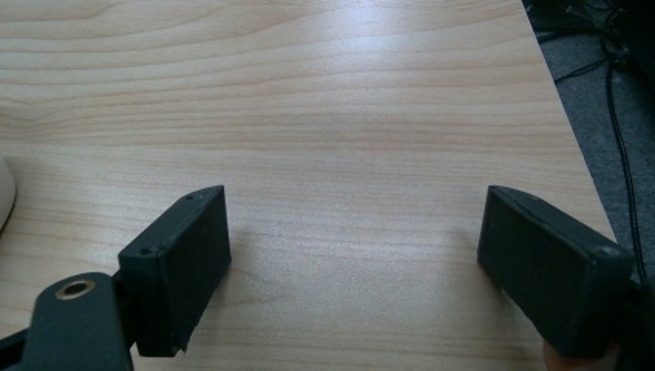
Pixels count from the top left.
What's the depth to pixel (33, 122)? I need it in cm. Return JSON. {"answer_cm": 13}
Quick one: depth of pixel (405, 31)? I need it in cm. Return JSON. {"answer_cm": 15}
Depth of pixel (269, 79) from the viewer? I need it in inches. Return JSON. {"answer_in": 5}
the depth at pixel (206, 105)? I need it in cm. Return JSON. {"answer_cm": 13}
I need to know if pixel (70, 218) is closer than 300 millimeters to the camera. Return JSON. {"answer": true}
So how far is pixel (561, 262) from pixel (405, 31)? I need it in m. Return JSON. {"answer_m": 0.12}
